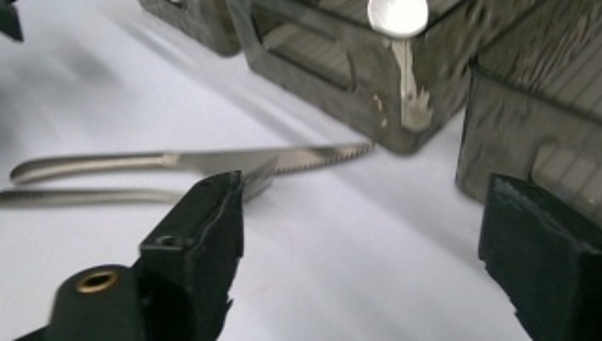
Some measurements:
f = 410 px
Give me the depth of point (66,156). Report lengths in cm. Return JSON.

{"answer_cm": 27.2}

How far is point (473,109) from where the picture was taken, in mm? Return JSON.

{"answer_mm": 161}

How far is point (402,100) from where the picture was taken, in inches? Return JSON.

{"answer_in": 7.7}

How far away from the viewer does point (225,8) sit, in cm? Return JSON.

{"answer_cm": 29.4}

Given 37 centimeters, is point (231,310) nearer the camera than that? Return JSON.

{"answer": true}

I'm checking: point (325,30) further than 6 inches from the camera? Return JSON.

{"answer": true}

